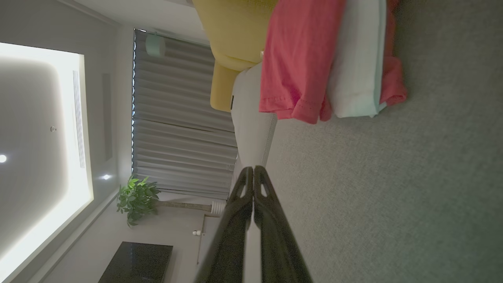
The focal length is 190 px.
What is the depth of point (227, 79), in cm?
271.5
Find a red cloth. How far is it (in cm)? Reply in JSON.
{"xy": [304, 22], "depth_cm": 15.6}
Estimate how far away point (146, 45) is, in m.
2.73
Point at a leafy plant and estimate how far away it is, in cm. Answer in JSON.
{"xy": [136, 199], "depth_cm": 319.6}
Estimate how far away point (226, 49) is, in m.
1.21
